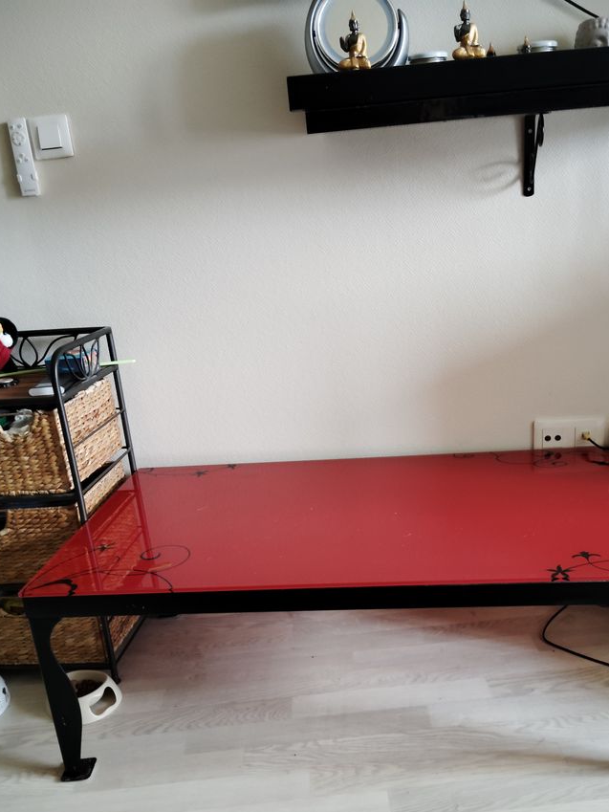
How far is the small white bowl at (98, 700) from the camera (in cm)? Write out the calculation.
Endpoints: (79, 670), (96, 722)
Real span: about 11.3 cm
Span in the image = sqrt((96 - 79)^2 + (722 - 670)^2) = 55 px
Focal length: about 770 px
Distance from the camera = focal length * real span / span in the image = 770 * 11.3 / 55 = 158.2 cm
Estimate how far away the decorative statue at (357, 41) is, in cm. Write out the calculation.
Endpoints: (352, 13), (355, 70)
Real span: about 10.1 cm
Span in the image = sqrt((355 - 352)^2 + (70 - 13)^2) = 57 px
Distance from the camera = focal length * real span / span in the image = 770 * 10.1 / 57 = 136.4 cm
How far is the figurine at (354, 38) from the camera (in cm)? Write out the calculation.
Endpoints: (352, 13), (356, 70)
Real span: about 10.0 cm
Span in the image = sqrt((356 - 352)^2 + (70 - 13)^2) = 57 px
Distance from the camera = focal length * real span / span in the image = 770 * 10.0 / 57 = 135.1 cm
